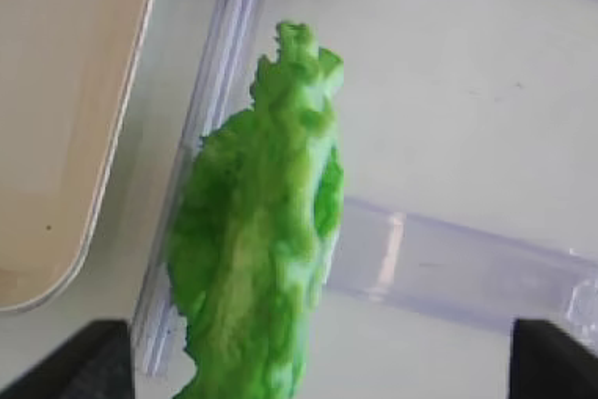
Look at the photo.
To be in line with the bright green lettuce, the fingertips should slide 0.023 m left.
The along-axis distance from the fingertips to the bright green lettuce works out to 0.084 m.
